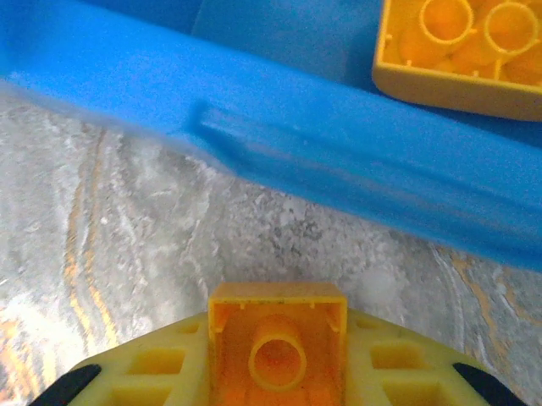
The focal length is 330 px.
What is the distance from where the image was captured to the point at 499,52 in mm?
79

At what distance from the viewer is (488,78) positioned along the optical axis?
0.266 feet

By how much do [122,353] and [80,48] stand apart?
0.189ft

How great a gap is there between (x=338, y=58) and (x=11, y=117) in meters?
0.105

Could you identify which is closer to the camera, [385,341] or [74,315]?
[385,341]

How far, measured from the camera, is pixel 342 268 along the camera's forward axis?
102 mm

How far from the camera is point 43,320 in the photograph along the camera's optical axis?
3.99 inches

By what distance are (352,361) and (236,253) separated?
4.8 cm

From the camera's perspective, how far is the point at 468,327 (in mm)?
102

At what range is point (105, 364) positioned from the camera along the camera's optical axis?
6.5 cm

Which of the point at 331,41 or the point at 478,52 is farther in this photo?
the point at 331,41

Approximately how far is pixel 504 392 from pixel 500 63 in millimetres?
73

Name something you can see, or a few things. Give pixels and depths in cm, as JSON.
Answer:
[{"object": "orange-yellow brick", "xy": [277, 325], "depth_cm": 7.2}, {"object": "matching brick", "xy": [457, 51], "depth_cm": 8.4}]

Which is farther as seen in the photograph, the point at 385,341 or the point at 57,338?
the point at 57,338

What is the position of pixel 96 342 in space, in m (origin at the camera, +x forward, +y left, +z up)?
(0.101, 0.054, -0.043)

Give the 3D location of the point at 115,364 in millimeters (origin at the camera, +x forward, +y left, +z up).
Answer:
(63, 30, -31)

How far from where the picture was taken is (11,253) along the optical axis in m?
0.102

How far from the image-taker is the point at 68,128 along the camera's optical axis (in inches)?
4.08
